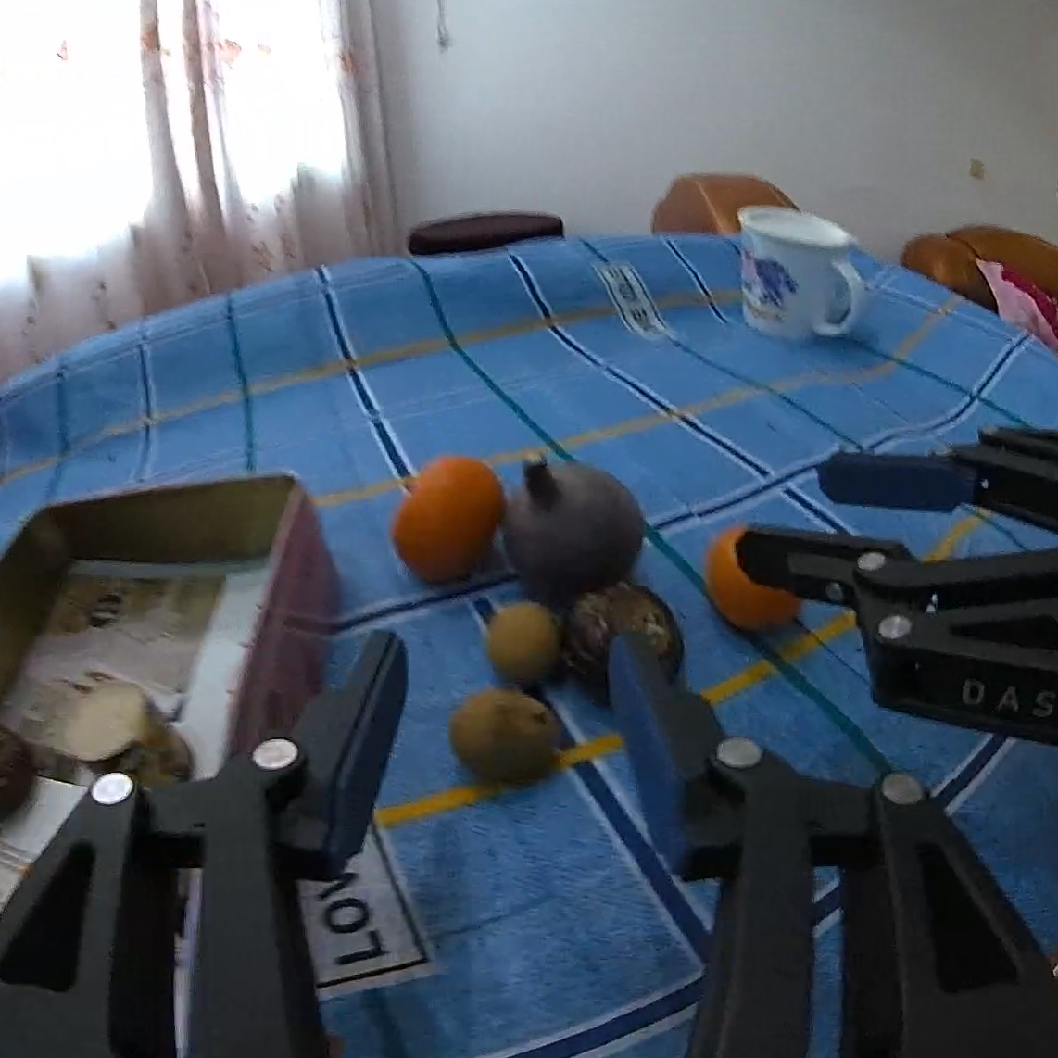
Planning a pinch grasp on the large orange seen at (447, 519): how wide is it? The large orange seen at (447, 519): about 3.5 centimeters.
Depth-wise, which is further back, the kiwi seen at (504, 733) or the large orange seen at (447, 519)? It's the large orange.
